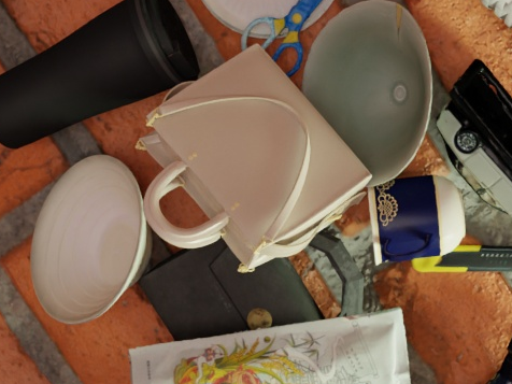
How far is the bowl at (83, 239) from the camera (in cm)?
102.1
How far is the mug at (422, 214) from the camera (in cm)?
96.8
